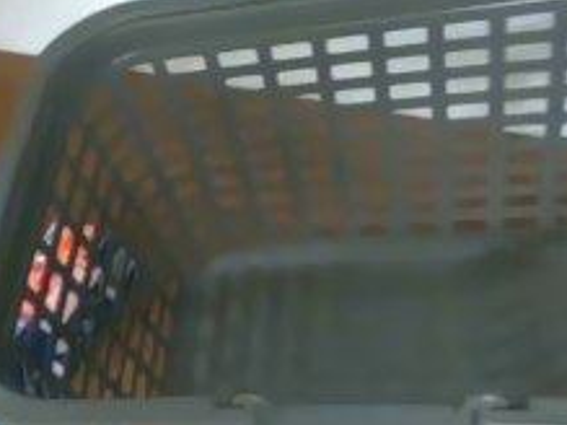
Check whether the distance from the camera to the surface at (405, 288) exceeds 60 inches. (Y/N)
N
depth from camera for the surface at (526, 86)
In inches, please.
23.0
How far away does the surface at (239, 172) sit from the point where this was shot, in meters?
0.654
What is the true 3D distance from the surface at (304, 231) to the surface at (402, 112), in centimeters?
14.0
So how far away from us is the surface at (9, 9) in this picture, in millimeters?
956
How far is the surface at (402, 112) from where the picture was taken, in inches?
24.3
